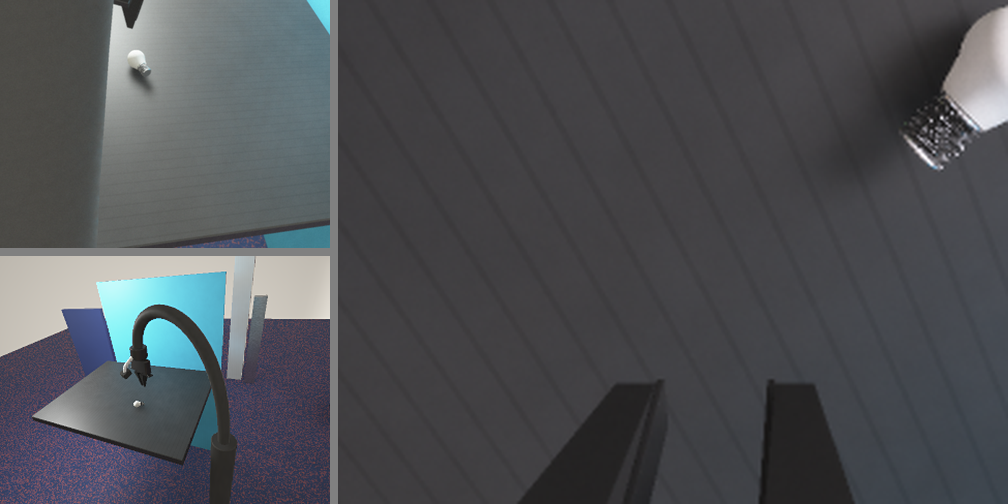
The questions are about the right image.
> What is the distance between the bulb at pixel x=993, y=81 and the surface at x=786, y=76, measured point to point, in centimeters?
roughly 6.0 cm
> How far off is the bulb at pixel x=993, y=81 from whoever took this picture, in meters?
roughly 0.183 m
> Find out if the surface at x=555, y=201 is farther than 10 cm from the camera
yes
